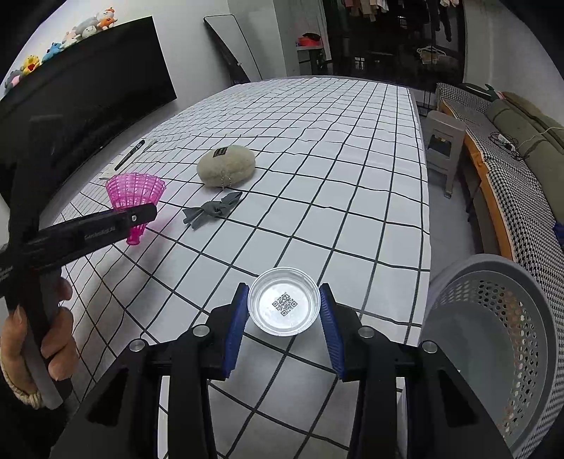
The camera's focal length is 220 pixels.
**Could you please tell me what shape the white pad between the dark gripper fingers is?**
Round, like a disc.

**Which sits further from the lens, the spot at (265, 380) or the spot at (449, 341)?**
the spot at (449, 341)

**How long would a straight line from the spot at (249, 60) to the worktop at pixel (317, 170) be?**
232.6 centimeters

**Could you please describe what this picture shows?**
A gripper with dark fingers and a white round pad is held over a white tiled table with a few small objects on it, with a grey perforated basket to the right and another dark gripper held by a hand on the left.

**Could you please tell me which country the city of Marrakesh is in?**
Marrakesh is in Morocco.

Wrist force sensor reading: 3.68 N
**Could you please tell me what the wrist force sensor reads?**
3.68 N

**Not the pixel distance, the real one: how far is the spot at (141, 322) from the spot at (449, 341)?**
47.4 centimeters

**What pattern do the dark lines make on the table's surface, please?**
A grid of squares.

